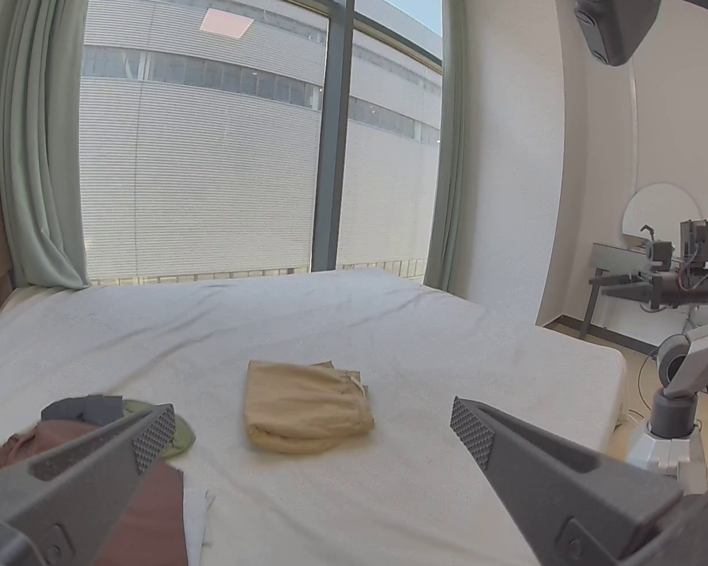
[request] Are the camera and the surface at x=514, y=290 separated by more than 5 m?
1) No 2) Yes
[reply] 1
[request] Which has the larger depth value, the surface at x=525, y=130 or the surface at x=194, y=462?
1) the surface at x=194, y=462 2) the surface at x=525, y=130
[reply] 2
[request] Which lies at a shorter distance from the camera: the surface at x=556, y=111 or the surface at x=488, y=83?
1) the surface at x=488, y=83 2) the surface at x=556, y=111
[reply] 2
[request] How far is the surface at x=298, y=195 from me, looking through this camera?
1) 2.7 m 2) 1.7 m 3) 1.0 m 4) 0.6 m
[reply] 2
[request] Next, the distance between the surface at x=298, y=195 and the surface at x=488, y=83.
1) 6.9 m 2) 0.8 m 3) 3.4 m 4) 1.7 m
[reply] 4
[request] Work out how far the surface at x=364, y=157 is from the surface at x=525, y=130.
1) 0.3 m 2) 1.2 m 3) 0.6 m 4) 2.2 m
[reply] 2
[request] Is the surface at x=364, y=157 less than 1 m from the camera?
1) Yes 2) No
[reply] 2
